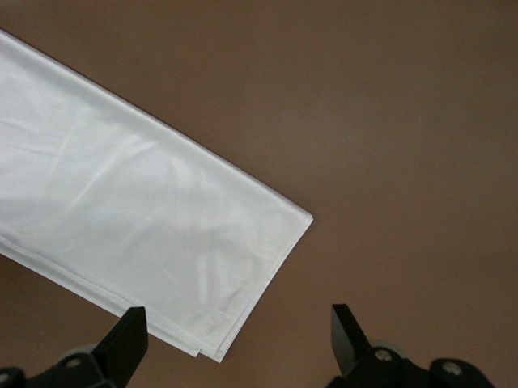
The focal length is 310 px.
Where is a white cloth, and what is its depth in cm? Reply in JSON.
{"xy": [119, 209], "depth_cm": 57.8}
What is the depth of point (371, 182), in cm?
57.6
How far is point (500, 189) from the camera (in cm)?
57.9
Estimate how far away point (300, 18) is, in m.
0.543
